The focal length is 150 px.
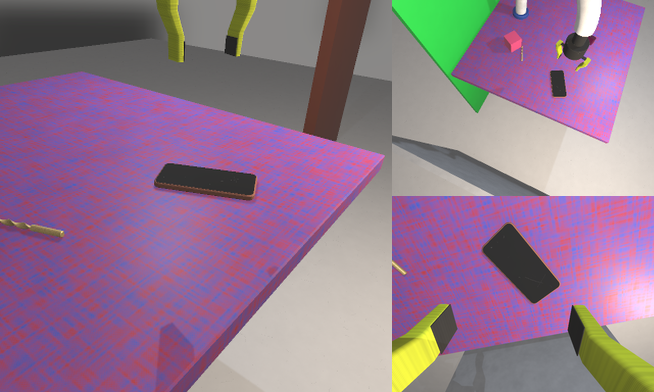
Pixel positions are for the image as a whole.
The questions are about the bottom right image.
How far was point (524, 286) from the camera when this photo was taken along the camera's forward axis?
10.47 inches

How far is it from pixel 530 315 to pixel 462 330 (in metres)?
0.157

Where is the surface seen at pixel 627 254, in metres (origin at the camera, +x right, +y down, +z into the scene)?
(0.176, -0.066, 0.245)

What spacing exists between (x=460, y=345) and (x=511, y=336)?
0.418ft

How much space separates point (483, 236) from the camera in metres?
0.237

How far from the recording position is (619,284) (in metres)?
0.269

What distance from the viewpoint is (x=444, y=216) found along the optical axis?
226 millimetres

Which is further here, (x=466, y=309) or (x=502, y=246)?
(x=466, y=309)

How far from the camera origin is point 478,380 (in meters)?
0.673

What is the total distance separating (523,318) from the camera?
30.7cm

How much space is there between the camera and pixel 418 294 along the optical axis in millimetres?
287

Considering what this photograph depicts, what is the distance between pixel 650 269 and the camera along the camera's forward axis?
255 mm

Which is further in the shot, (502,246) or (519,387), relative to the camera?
(519,387)

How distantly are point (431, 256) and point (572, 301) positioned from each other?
0.271 m

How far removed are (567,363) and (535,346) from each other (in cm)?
18.2

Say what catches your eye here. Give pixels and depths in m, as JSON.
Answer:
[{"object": "phone", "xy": [520, 263], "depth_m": 0.247}]

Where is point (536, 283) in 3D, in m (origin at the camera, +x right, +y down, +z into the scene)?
(0.025, -0.020, 0.262)

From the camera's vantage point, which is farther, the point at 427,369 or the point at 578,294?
the point at 427,369
